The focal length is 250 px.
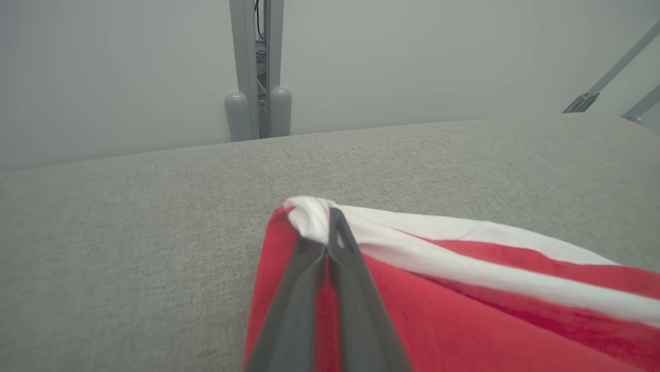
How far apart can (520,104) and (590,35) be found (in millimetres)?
194

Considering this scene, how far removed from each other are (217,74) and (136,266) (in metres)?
0.320

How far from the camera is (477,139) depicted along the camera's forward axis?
0.250 metres

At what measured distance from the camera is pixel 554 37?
19.73 inches

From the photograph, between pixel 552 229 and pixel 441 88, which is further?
pixel 441 88

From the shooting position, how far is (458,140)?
0.794 ft

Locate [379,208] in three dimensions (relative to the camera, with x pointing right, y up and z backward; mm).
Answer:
(34, -20, -165)

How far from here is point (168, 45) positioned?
1.032 feet

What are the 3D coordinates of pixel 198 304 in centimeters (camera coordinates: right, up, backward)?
(-5.8, -5.6, -11.3)

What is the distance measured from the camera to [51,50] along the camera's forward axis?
0.900ft

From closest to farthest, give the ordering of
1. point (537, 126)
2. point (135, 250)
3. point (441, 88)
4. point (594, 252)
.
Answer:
1. point (135, 250)
2. point (594, 252)
3. point (537, 126)
4. point (441, 88)

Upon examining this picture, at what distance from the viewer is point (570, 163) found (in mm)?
247

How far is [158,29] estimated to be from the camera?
0.297m

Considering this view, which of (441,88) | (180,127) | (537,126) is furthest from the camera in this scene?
(441,88)

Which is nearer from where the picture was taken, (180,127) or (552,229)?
(552,229)

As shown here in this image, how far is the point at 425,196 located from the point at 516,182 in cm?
9.5

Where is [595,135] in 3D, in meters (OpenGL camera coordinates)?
(0.342, 0.055, -0.309)

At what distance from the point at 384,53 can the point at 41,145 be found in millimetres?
552

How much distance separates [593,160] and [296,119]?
0.431 meters

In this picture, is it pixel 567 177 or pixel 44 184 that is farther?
pixel 567 177

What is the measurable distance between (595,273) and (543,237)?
0.031 metres

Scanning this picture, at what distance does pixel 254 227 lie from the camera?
0.143m

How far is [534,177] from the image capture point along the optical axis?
217mm
